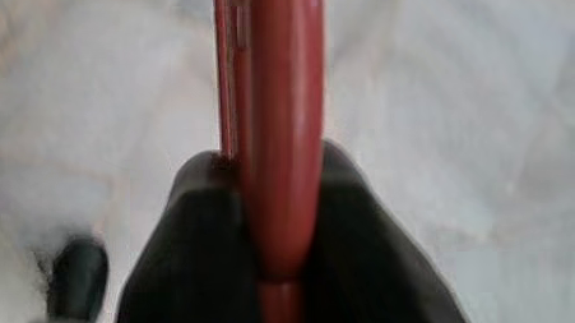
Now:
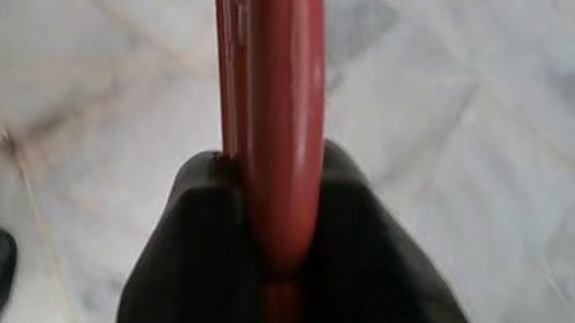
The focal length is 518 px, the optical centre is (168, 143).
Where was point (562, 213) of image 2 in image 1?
[566, 43]
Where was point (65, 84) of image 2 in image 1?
out of view
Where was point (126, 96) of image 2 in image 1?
[26, 35]
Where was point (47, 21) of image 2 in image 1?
out of view
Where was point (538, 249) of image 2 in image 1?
[546, 90]
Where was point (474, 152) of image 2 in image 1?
[438, 0]
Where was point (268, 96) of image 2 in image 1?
on the gripper
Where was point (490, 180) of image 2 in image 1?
[465, 27]
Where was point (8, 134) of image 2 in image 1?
out of view
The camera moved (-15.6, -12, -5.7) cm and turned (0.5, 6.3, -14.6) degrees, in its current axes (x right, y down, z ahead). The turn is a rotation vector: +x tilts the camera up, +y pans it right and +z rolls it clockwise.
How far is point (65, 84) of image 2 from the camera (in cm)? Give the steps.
Same point in image 1: out of view, so can't triangulate
Depth: about 67.6 cm
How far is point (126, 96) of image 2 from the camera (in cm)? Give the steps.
Same point in image 1: (26, 35)
Lens distortion: small
Without the rotation = (26, 35) rotated by (-0.5, -6.3, 14.6) degrees = (-4, -5)
Disparity in x = -4 - 126 = -130 px
Pixels from centre = -4 - 168 = -172 px
Depth = (focal length * move right - pixels from centre * move ahead) / disparity = (518 * (-15.6) - (-172) * (-5.7)) / (-130) = (-8080.8 - 980.4) / (-130) = -9061.2 / (-130) = 69.7 cm
